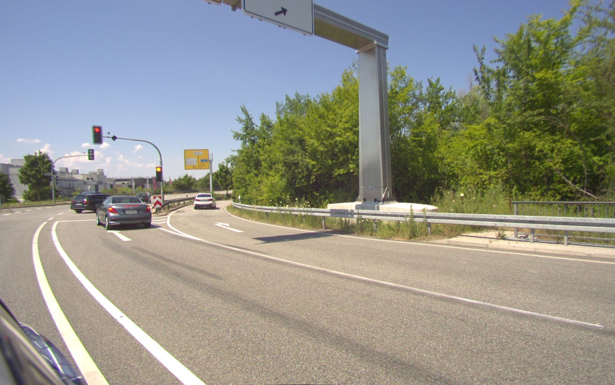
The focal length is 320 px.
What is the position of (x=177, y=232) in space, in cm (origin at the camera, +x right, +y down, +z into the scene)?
(-497, 157, 1268)

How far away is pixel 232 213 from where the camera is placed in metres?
24.3

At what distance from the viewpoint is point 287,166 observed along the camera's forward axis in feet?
58.5

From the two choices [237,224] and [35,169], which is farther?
[35,169]

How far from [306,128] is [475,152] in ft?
27.4

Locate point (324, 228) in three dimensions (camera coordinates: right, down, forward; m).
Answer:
(0.93, 1.51, 13.38)

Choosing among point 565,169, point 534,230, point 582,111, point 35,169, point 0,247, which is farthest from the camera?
point 35,169

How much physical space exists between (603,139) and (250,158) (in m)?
23.5

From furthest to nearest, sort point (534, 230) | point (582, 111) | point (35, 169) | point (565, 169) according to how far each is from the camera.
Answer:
1. point (35, 169)
2. point (582, 111)
3. point (565, 169)
4. point (534, 230)

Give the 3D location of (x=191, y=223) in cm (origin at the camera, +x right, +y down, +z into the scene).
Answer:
(-572, 160, 1643)

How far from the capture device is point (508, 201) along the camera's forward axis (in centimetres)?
1144

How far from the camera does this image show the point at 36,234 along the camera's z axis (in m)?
11.9

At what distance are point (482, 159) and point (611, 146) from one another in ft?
16.2

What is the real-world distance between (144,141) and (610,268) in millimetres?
27892

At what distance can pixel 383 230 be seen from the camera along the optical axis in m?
10.9

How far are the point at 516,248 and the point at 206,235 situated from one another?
9.44 m

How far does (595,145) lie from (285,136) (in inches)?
562

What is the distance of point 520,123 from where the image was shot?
13150 mm

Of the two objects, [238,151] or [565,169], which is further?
[238,151]

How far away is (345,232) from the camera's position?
1239 cm

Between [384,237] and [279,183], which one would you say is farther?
[279,183]

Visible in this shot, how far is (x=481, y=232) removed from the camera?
967 centimetres

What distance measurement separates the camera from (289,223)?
15.3 meters
